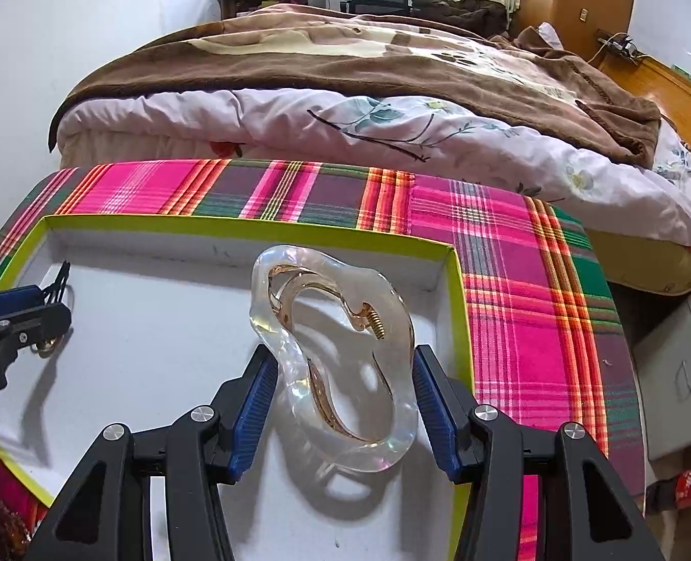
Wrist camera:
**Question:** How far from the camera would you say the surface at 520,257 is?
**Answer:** The camera is 181 millimeters from the surface at 520,257.

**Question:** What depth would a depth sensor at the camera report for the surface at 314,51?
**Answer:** 628 millimeters.

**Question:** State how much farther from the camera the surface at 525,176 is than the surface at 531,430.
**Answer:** 339 millimeters.

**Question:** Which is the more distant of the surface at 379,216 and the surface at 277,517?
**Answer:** The surface at 379,216 is more distant.

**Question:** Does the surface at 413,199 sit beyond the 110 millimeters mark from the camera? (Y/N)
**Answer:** Y.

